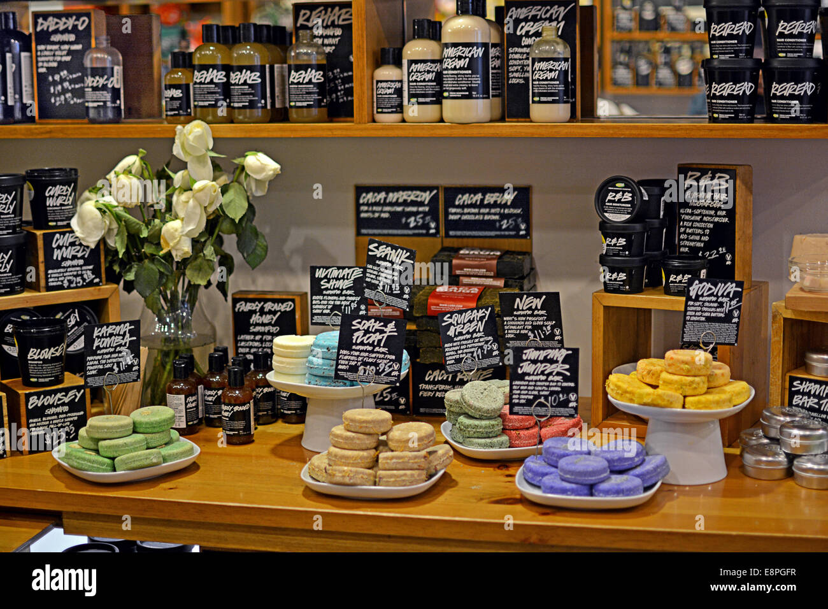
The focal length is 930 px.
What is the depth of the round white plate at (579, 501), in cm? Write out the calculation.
Edges: (515, 480), (654, 495)
Actual size ~ 29.4 cm
Size in the image = sqrt((654 - 515)**2 + (495 - 480)**2) = 140 px
Distance = focal length * actual size / size in the image = 930 * 29.4 / 140 = 195.3 cm
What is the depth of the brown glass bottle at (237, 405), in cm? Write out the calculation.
Edges: (234, 366), (237, 445)
Actual size ~ 20.6 cm
Size in the image = sqrt((237 - 234)**2 + (445 - 366)**2) = 79 px
Distance = focal length * actual size / size in the image = 930 * 20.6 / 79 = 242.5 cm
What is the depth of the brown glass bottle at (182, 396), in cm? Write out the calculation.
Edges: (178, 358), (184, 435)
Actual size ~ 20.7 cm
Size in the image = sqrt((184 - 178)**2 + (435 - 358)**2) = 77 px
Distance = focal length * actual size / size in the image = 930 * 20.7 / 77 = 250.0 cm
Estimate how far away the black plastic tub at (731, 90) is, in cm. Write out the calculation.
Edges: (731, 58), (731, 123)
Actual size ~ 15.3 cm
Size in the image = 123 - 58 = 65 px
Distance = focal length * actual size / size in the image = 930 * 15.3 / 65 = 218.9 cm
